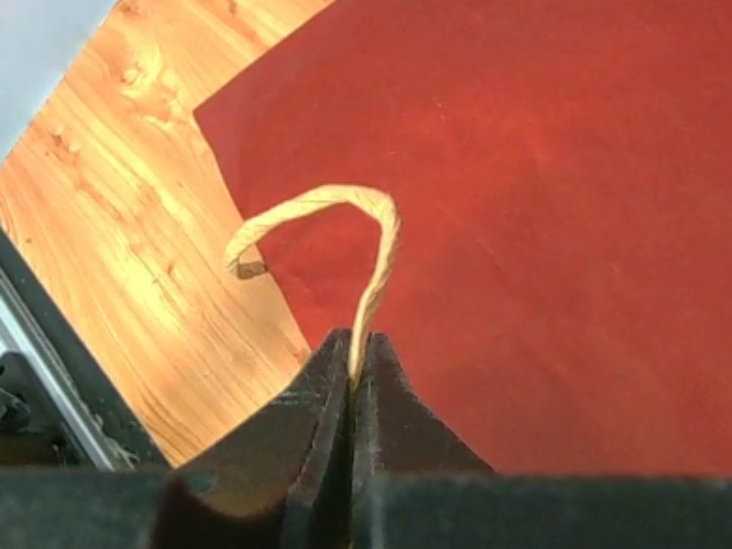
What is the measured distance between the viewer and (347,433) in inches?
3.81

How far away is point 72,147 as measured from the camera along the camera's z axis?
58.3cm

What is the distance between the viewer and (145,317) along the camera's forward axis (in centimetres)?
51.2

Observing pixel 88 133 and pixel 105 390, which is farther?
pixel 88 133

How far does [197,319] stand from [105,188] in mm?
143

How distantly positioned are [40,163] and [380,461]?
0.591m

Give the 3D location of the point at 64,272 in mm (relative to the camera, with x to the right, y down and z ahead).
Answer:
(-228, -2, 558)

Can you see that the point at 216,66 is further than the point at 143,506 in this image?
Yes

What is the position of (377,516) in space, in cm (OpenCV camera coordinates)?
(0.1, 1.1, 3.3)

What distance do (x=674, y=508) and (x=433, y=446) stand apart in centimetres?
5.6

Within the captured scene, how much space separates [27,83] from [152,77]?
0.171 m

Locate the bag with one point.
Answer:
[639, 147]

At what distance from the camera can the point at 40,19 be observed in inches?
24.52

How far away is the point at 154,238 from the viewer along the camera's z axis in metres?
0.522

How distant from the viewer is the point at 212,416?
18.50 inches

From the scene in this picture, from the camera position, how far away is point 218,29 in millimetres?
534

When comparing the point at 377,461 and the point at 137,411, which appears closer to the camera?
the point at 377,461

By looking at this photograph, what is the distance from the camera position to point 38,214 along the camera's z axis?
0.585 meters
